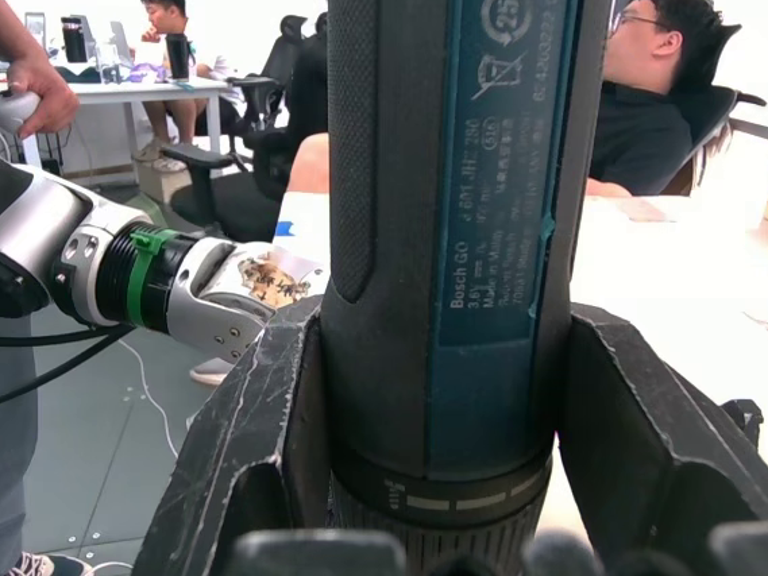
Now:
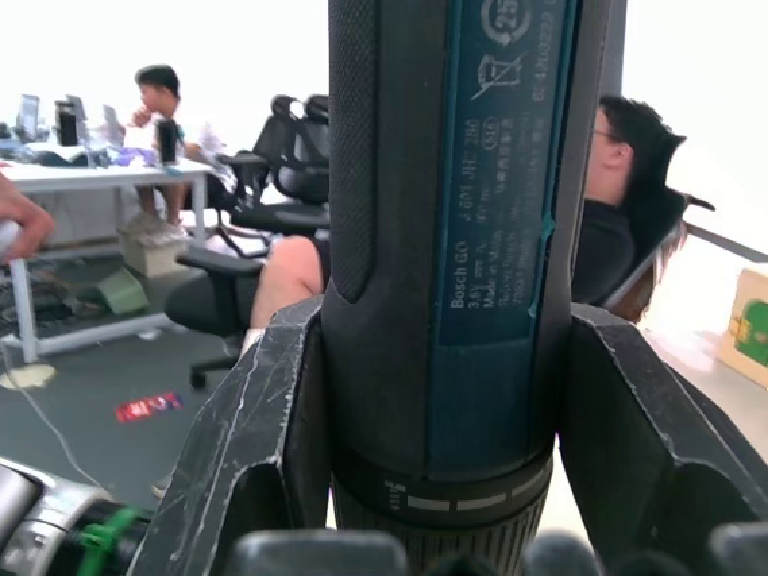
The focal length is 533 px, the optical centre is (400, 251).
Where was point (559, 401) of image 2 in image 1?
on the gripper
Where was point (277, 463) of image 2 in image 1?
on the gripper
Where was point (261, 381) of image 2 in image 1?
on the gripper
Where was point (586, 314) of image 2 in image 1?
on the gripper
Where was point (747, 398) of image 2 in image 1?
out of view
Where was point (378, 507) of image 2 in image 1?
on the gripper
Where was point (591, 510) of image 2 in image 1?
on the gripper
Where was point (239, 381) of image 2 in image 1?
on the gripper
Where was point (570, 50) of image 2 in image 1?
on the gripper
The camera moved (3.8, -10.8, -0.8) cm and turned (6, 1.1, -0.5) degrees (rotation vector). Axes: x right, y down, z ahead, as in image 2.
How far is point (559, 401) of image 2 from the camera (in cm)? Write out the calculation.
Same point in image 1: it moves with the camera, so can't triangulate
Depth: about 8.2 cm
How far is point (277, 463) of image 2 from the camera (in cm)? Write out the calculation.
Same point in image 1: it moves with the camera, so can't triangulate
Depth: about 5.7 cm
